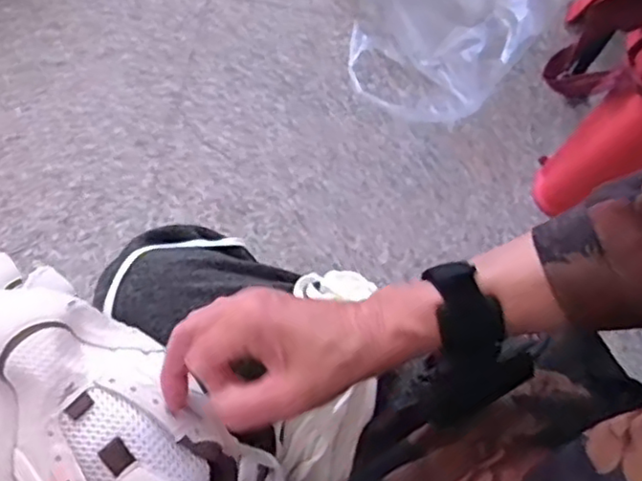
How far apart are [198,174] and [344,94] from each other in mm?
271

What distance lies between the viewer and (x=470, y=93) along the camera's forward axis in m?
1.029

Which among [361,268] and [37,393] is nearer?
[37,393]

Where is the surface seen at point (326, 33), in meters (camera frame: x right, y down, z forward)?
(0.009, -0.354, 1.090)

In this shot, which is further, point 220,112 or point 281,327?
point 220,112

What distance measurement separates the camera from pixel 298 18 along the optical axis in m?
1.094

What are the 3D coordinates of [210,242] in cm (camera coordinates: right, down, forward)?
(-9.8, 0.0, 57.2)

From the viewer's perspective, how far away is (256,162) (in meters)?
1.005

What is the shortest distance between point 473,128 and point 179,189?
47.4cm

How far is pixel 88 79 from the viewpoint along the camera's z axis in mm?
1019

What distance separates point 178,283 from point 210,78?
61.8cm

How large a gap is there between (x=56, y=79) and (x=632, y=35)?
2.755 ft

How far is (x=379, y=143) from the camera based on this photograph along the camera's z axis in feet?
3.382

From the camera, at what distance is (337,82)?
3.465 feet

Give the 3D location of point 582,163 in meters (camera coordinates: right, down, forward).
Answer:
(0.369, -0.112, 0.951)

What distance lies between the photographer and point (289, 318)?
0.373m

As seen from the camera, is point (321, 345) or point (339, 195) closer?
point (321, 345)

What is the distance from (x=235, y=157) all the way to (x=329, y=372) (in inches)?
26.52

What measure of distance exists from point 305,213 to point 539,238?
60.8 cm

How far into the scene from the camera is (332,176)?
1.003m

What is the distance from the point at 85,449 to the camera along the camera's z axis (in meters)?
0.391
